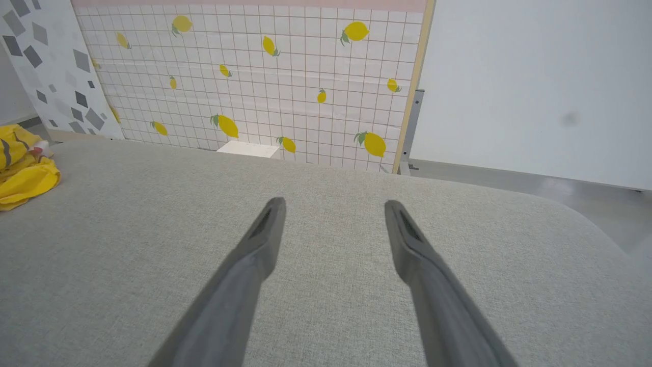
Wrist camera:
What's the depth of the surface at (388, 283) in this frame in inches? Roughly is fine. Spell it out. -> Ten inches.
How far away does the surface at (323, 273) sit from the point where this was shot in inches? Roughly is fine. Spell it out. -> Ten inches.
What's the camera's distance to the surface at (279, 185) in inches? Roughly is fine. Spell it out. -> Fifteen inches.
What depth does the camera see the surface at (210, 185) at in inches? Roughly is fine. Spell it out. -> Fifteen inches.
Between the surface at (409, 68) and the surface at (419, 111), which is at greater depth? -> The surface at (419, 111).
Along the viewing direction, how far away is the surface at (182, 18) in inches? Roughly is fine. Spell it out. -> Thirty-two inches.
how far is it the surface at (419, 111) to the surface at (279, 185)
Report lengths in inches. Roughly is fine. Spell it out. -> Thirty-one inches.
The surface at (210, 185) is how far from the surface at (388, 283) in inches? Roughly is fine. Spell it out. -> Eleven inches.
